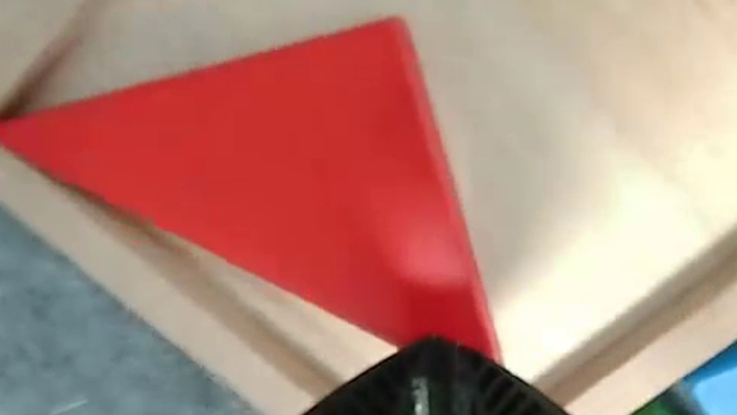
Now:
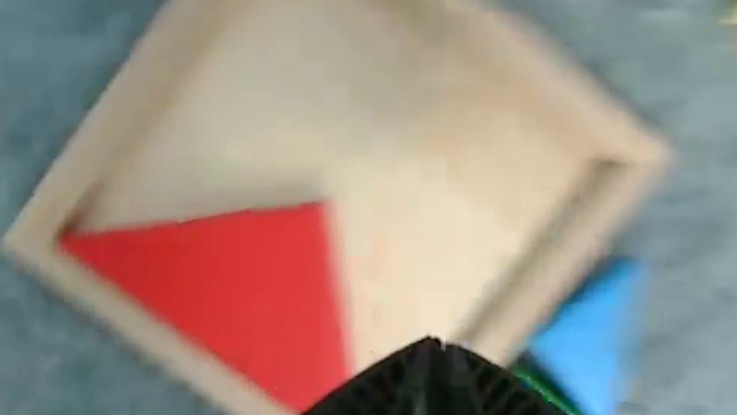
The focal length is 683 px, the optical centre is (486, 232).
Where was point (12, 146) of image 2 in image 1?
out of view
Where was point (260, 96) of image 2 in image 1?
out of view
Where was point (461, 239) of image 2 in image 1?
[621, 223]
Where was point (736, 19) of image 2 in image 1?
out of view
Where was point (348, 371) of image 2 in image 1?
hidden
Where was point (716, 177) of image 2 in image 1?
out of view
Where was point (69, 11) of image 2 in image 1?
out of view
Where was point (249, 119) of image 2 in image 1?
out of view
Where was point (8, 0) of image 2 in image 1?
out of view
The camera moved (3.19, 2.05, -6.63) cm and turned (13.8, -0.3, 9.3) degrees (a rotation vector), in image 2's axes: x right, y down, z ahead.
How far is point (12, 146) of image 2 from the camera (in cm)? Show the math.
Same point in image 1: out of view, so can't triangulate
Depth by eye ≈ 17.6 cm
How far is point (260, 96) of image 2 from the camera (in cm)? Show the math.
Same point in image 1: out of view, so can't triangulate
Depth by eye ≈ 17.3 cm
